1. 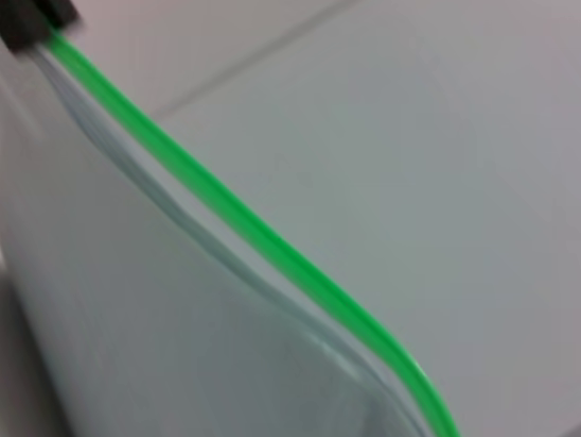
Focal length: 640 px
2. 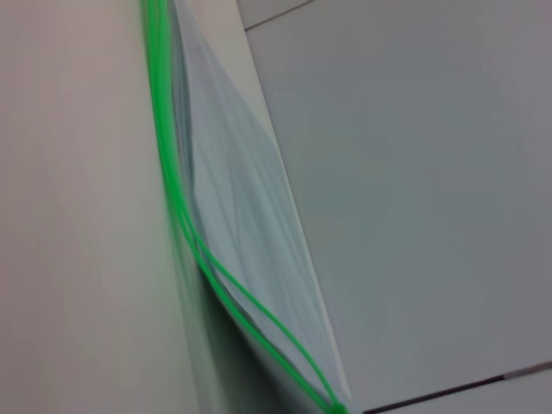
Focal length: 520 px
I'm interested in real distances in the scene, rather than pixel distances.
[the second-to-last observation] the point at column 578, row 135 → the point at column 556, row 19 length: 0.10 m
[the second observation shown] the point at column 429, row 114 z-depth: 0.48 m
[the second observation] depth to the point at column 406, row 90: 0.49 m
